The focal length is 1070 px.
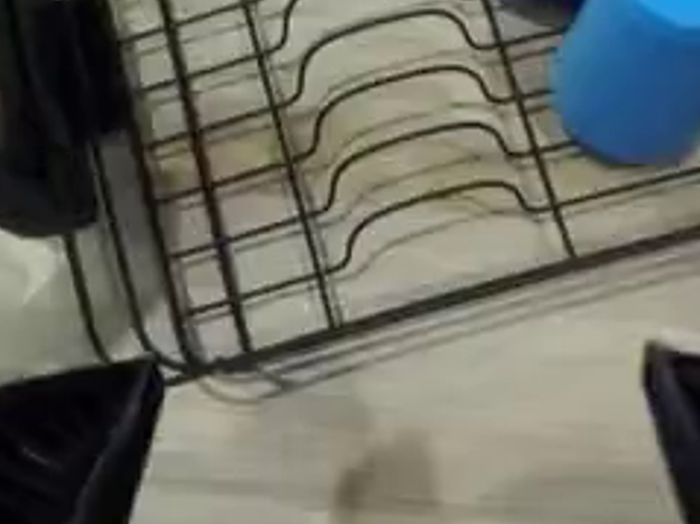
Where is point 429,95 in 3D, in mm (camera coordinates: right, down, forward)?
(37, -78, 503)

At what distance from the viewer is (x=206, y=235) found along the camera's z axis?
491 millimetres

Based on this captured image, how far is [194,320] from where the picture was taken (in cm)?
48.2

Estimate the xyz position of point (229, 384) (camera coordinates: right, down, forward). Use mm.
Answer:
(-53, 55, 478)

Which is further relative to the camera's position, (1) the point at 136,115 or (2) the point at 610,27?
(1) the point at 136,115

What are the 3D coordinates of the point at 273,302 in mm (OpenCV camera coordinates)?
(-34, 19, 483)

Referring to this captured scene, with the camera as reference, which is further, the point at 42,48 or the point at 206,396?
the point at 206,396

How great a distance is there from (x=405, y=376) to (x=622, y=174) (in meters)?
0.14

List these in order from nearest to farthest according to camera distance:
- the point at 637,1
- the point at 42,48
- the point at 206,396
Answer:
the point at 637,1 → the point at 42,48 → the point at 206,396

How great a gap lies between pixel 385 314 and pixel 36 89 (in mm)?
161

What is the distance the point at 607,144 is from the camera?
460 millimetres

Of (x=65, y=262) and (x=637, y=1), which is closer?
(x=637, y=1)

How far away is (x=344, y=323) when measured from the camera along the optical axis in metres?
0.44

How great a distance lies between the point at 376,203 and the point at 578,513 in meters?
0.16

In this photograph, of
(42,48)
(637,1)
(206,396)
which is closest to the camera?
(637,1)

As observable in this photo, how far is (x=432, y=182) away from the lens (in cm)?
49.3

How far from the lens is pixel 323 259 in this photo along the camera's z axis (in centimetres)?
48.6

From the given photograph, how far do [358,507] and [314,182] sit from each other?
0.15 meters

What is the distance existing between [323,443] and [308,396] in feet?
0.07

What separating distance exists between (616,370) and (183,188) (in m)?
0.21

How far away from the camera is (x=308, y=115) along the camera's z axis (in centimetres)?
50.4

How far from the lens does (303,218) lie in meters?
0.49

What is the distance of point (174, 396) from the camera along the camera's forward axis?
476 millimetres
